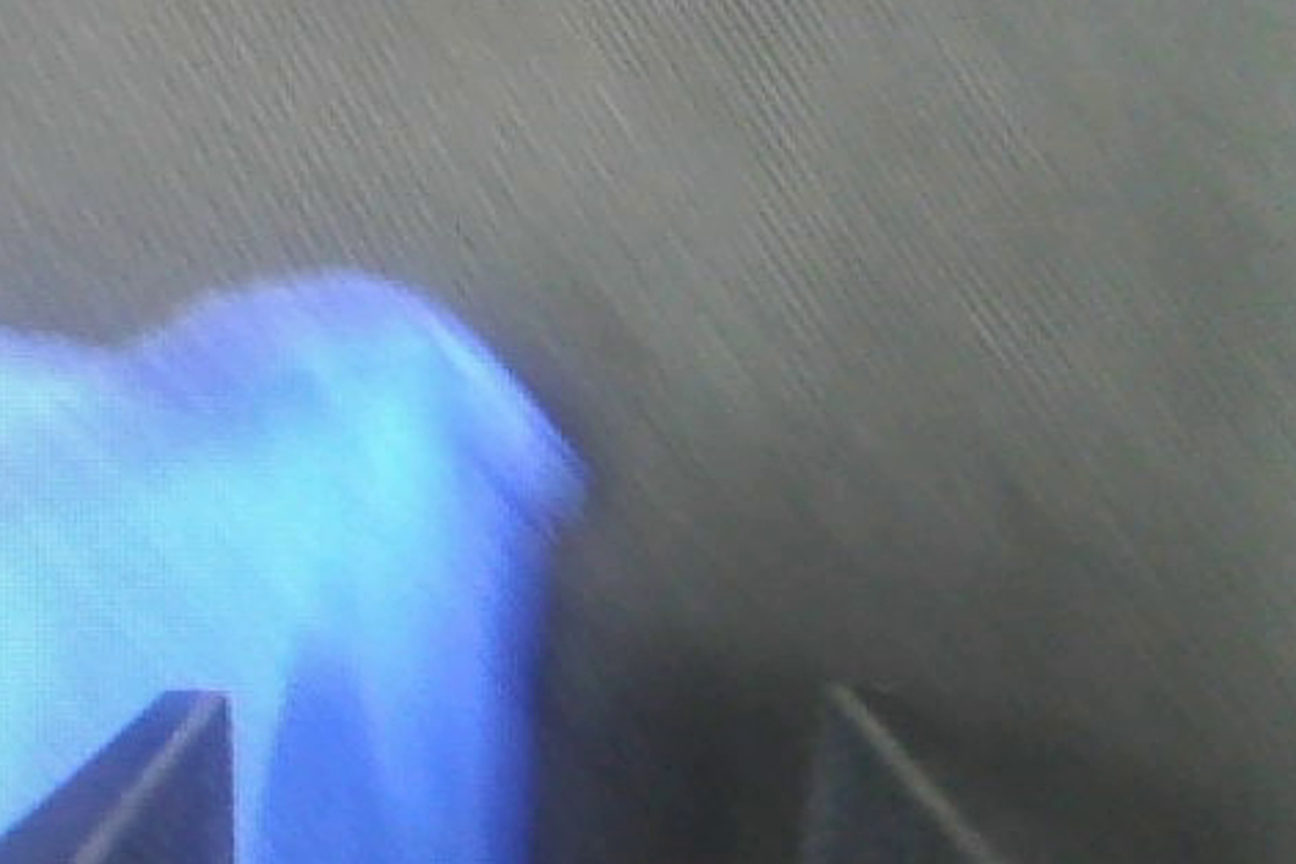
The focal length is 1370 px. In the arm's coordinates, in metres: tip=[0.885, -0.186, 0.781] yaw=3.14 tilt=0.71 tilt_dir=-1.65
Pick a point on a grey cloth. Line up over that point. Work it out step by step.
Grey cloth: pixel (912, 182)
Where the gripper would land: (500, 807)
Gap right in the picture ≈ 0.050 m
Gap up in the picture ≈ 0.074 m
Picture right, in the arm's axes = (cos(yaw), sin(yaw)) = (cos(3.14), sin(3.14)) = (-1.000, 0.002)
Picture up, in the arm's axes = (-sin(yaw), cos(yaw)) = (-0.002, -1.000)
Move = gap right × picture right + gap up × picture up = 0.050 × (-1.000, 0.002) + 0.074 × (-0.002, -1.000) = (-0.050, -0.074) m
Goal = tip + move = (0.885, -0.186) + (-0.050, -0.074) = (0.835, -0.260) m
Distance to move = √((-0.050)² + (-0.074)²) = 0.089 m
Already lined up (within 0.02 m)? 0.089 ≥ 0.02, so no
